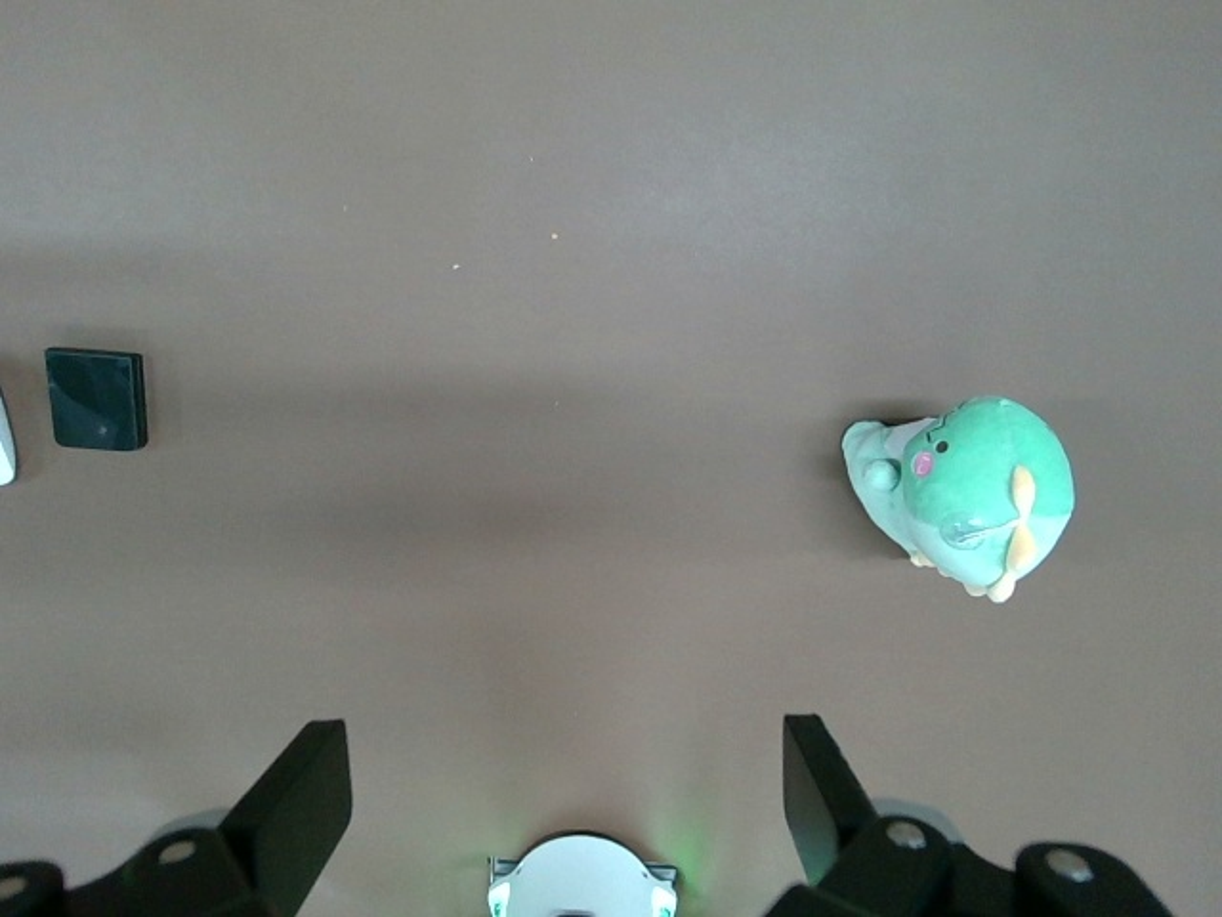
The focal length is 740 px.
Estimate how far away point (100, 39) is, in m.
0.561
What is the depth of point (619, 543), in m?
0.652
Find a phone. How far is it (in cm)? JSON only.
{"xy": [96, 400], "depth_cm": 61.2}
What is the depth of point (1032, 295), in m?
0.590
